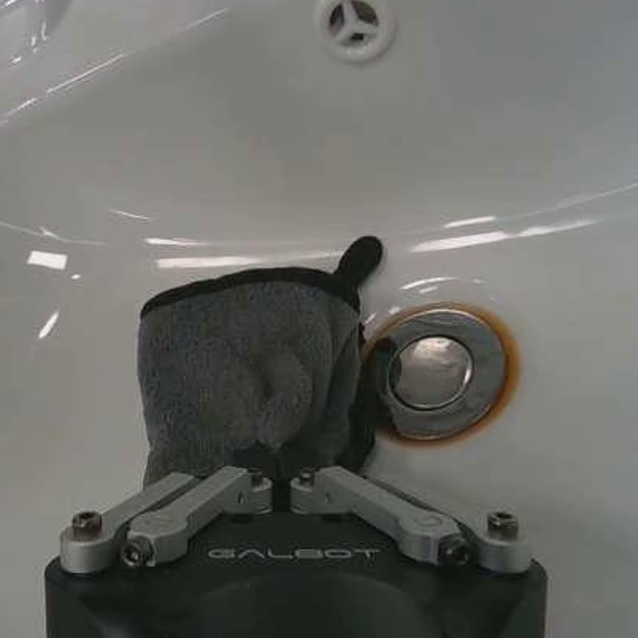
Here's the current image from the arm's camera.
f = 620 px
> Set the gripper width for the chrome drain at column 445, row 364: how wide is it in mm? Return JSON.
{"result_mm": 50}
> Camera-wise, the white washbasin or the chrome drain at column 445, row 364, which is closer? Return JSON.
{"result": "chrome drain"}
